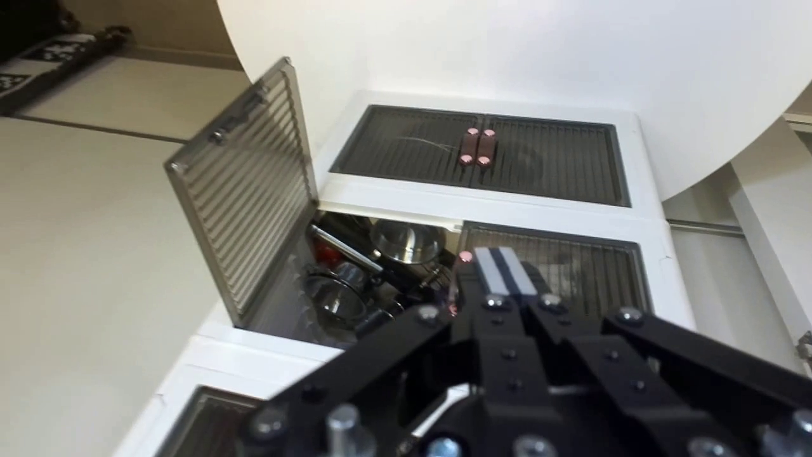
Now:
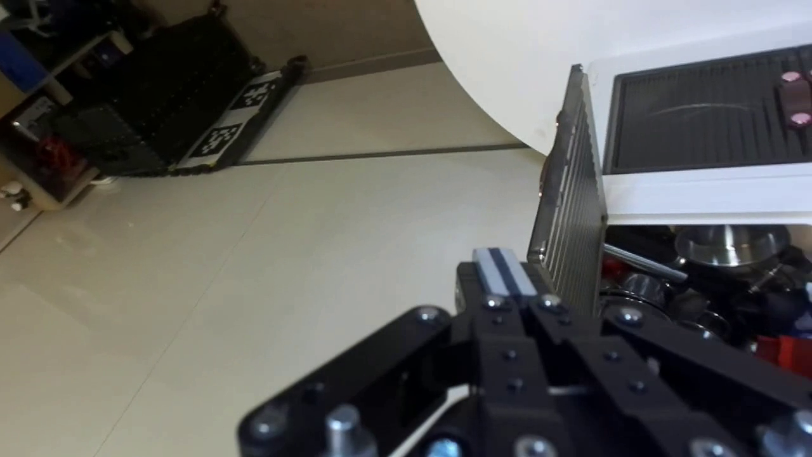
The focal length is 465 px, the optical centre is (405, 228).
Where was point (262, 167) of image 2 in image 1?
[40, 125]
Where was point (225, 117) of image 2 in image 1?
[12, 64]
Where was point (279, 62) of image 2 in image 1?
[96, 26]
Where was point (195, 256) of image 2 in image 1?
out of view
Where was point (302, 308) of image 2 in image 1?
[37, 275]
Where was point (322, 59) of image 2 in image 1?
[149, 38]
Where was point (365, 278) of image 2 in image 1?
[122, 254]
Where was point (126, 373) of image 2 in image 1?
out of view
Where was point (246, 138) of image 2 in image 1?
[31, 91]
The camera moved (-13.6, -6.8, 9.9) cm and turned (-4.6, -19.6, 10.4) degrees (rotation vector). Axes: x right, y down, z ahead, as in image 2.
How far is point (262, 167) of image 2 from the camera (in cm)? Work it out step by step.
Match in image 1: (40, 125)
Lens distortion: small
With the camera's turn undone = (40, 125) rotated by (4.6, 19.6, -10.4) degrees = (233, 151)
Parallax in x = 233 - 262 = -29 px
Pixels from centre = 233 - 405 = -172 px
Depth = (focal length * move right - pixels from centre * move ahead) / parallax = (465 * (-13.6) - (-172) * 9.9) / (-29) = (-6324 - (-1702.8)) / (-29) = -4621.2 / (-29) = 159.4 cm
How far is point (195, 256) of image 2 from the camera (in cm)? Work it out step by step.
Match in image 1: out of view, so can't triangulate
Estimated depth ≈ 141.0 cm
